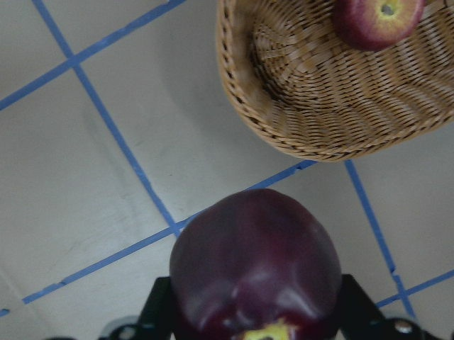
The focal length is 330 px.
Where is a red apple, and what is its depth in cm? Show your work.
Location: (371, 25)
Opposite edges: (334, 25), (416, 25)
Size in pixels = 416 - 334 = 82 px
True size ≈ 7.4 cm
Distance = focal length · true size / size in pixels = 330 · 7.4 / 82 = 29.8 cm
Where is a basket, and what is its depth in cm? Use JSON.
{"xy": [325, 100], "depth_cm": 37.9}
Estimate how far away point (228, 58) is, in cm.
31.1
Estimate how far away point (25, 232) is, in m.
0.439
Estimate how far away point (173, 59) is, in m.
0.379
